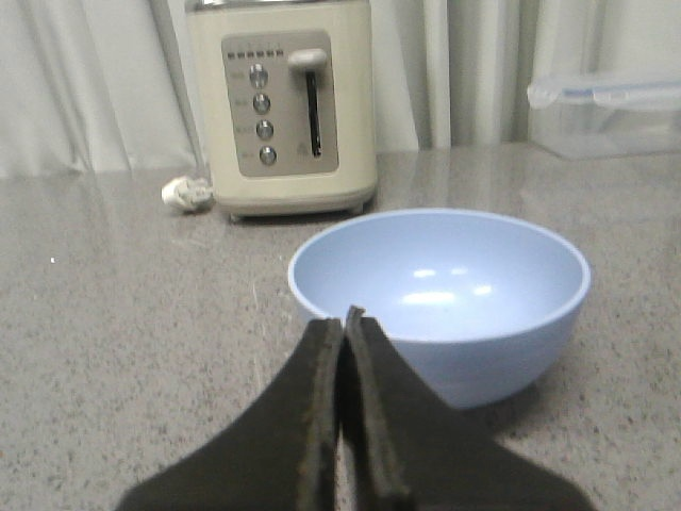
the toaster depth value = 41.0 centimeters
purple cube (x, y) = not visible
